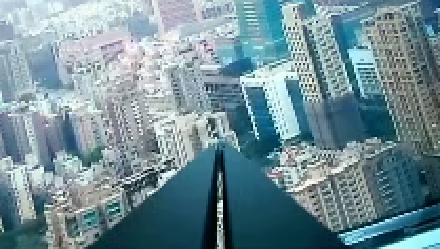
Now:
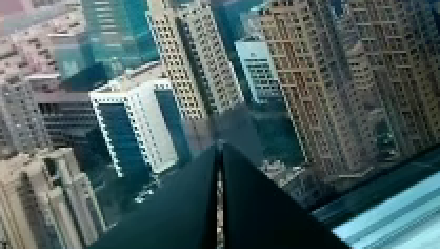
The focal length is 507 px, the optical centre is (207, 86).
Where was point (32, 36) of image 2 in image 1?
[202, 39]
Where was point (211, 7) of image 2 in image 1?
[331, 22]
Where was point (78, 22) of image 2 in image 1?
[234, 29]
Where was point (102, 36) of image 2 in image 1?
[250, 41]
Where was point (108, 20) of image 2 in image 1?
[255, 28]
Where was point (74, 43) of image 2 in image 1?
[230, 44]
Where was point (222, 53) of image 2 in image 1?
[336, 54]
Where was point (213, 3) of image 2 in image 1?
[334, 20]
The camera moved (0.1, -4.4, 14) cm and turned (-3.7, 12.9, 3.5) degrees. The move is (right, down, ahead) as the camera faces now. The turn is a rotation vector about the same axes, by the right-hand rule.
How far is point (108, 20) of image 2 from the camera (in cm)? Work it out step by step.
Same point in image 1: (255, 28)
Lens distortion: small
With the camera's turn undone = (255, 28) rotated by (3.7, -12.9, -3.5) degrees = (136, -5)
Parallax in x = 136 - 108 = 28 px
Pixels from centre = 136 - 207 = -71 px
Depth = (focal length · move right - pixels from centre · move ahead) / parallax = (507 · 0.1 - (-71) · 14) / 28 = (50.7 - (-994)) / 28 = 1044.7 / 28 = 37.3 cm
